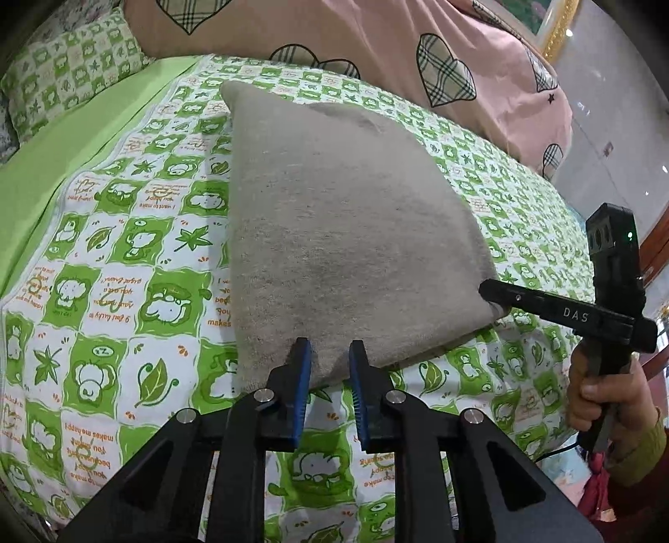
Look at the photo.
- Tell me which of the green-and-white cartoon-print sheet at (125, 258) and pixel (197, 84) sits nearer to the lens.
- the green-and-white cartoon-print sheet at (125, 258)
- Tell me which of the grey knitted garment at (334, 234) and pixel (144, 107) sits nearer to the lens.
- the grey knitted garment at (334, 234)
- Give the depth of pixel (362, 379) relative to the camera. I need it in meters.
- around 0.090 m
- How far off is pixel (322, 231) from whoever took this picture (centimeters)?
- around 14.0 cm
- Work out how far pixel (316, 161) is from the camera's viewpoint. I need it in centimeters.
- around 15.9 cm
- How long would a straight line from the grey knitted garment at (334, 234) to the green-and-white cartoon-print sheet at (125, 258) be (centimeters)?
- around 13.6 cm
